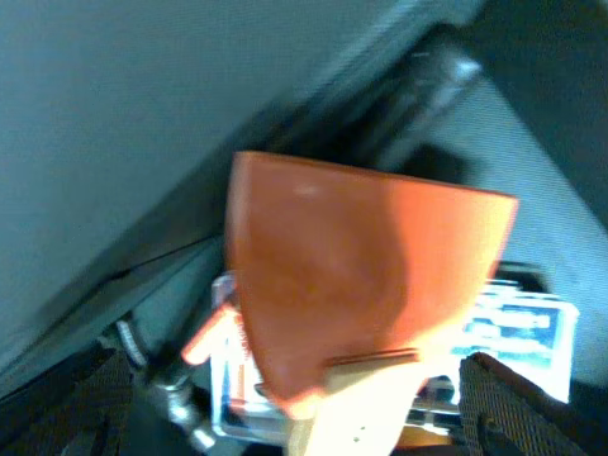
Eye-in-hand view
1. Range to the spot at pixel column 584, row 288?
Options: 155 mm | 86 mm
155 mm
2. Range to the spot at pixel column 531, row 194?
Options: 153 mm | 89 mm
153 mm
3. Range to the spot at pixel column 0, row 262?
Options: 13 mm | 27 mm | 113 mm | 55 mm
113 mm
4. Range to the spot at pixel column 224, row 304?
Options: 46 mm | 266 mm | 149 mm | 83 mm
149 mm
